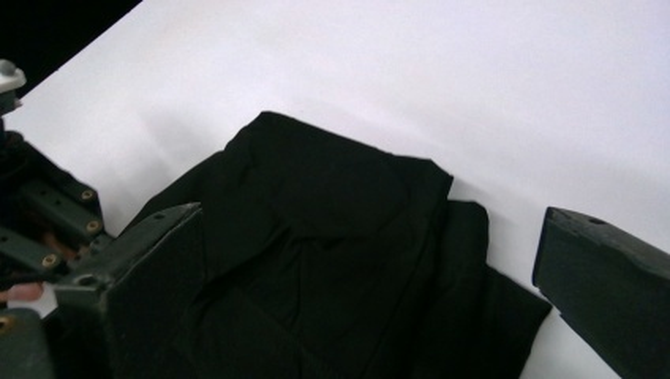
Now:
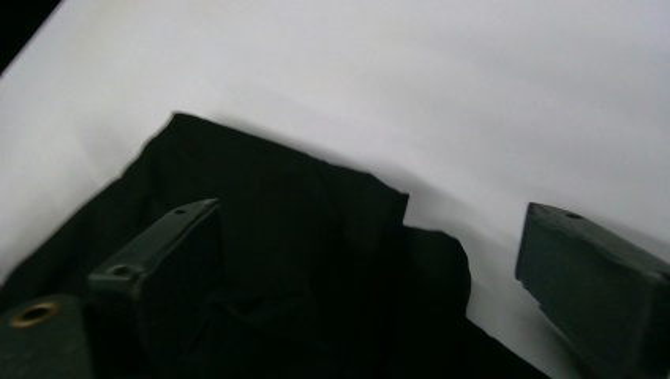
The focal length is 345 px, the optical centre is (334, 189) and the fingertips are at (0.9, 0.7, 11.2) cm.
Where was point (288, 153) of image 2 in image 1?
[360, 146]
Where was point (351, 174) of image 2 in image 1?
[413, 162]
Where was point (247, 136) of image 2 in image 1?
[325, 132]
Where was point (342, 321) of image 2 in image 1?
[396, 259]
